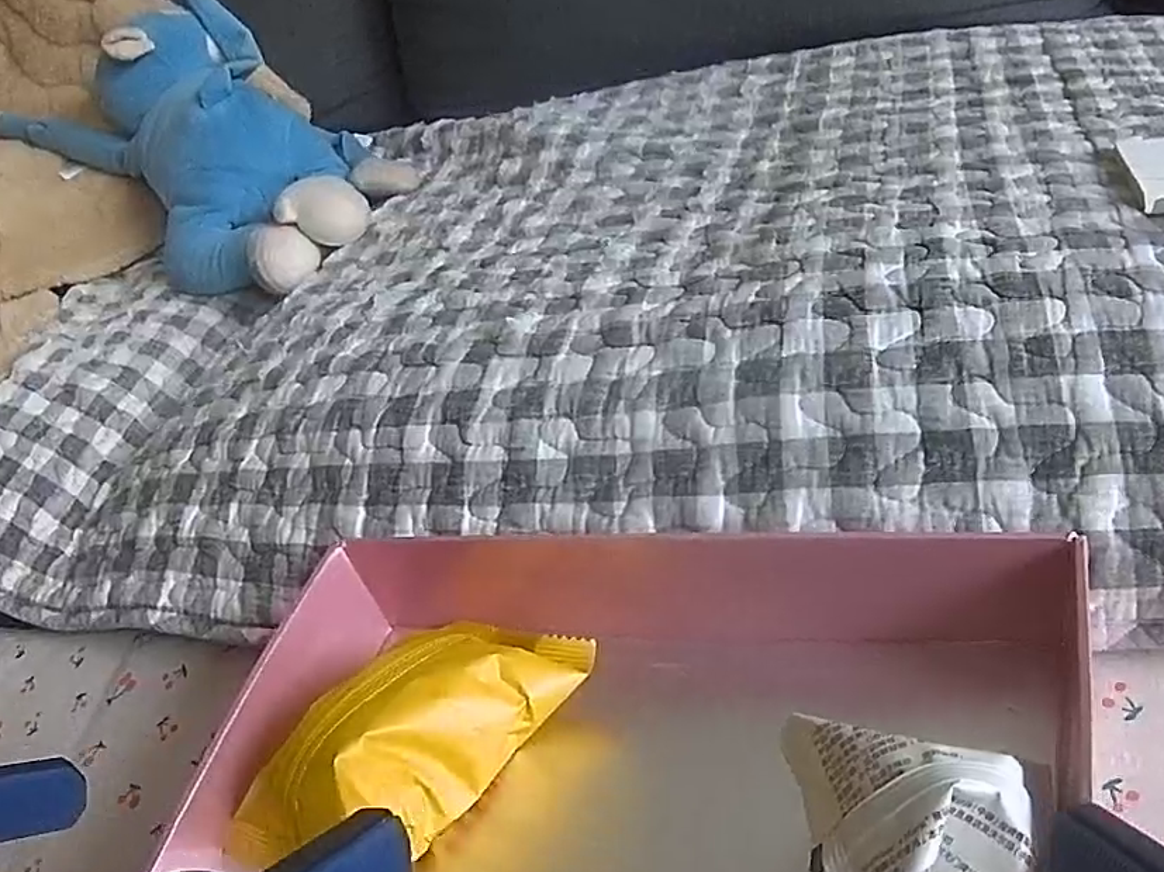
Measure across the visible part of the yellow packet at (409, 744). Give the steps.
True span ≈ 5.3 cm
Opposite edges: (341, 684), (473, 802)
Apparent span = √((473 − 341)² + (802 − 684)²) = 177 px
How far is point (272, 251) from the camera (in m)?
0.589
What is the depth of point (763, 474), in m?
0.345
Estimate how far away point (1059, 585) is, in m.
0.295
